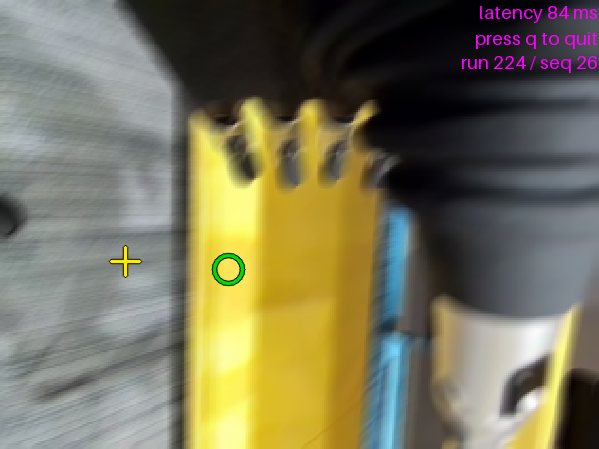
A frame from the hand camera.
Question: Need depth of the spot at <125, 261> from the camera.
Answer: Measured from the camera, the spot at <125, 261> is 47.3 centimetres away.

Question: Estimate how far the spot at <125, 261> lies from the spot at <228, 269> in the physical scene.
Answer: The spot at <125, 261> lies at a distance from the spot at <228, 269> of about 20.4 centimetres.

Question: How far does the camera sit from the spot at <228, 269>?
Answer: The camera sees the spot at <228, 269> at a depth of 39.2 centimetres.

